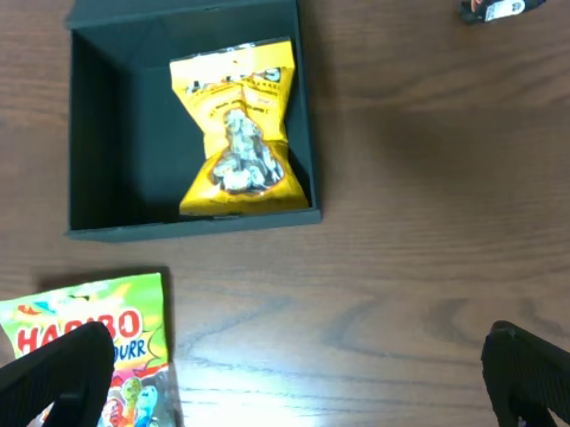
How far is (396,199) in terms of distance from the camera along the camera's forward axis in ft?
1.17

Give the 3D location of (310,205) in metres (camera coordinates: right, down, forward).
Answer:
(0.024, -0.007, 0.359)

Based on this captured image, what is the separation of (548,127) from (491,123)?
5.2 centimetres

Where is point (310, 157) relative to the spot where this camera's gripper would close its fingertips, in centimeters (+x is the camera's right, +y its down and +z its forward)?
(1.8, -7.8, 20.0)

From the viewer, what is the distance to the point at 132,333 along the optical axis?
337 mm

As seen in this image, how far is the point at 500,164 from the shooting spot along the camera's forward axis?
352 millimetres

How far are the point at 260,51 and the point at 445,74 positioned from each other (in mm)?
181

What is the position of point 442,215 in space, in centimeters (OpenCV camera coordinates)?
(14.5, 0.2, 35.0)

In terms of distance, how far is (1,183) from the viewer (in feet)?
1.31

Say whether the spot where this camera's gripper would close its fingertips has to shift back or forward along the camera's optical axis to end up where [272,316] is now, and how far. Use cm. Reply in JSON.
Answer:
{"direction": "forward", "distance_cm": 25.8}

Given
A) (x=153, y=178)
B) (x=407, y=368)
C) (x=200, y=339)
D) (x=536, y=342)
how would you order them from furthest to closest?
(x=153, y=178), (x=200, y=339), (x=407, y=368), (x=536, y=342)

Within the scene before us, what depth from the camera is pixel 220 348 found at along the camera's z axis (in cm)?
35.4

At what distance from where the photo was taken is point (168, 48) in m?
0.36

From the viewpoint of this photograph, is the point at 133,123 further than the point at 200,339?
Yes

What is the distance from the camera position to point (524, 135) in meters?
0.35

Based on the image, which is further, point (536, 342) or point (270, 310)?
point (270, 310)

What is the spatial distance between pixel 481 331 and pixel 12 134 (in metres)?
0.50

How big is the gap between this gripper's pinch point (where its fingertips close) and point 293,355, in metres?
0.27

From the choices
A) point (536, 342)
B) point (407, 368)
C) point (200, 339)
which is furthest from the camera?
point (200, 339)

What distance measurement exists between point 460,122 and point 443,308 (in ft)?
0.57

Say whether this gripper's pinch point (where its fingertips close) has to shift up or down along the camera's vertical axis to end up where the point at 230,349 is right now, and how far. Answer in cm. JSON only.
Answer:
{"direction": "down", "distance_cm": 8.9}

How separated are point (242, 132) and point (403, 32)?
7.67 inches

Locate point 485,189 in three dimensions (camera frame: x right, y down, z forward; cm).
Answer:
(18.5, -2.3, 35.0)

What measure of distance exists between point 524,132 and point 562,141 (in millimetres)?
35

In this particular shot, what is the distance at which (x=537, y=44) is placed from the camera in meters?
0.36

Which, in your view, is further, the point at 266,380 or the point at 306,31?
the point at 306,31

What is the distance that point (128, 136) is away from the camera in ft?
1.28
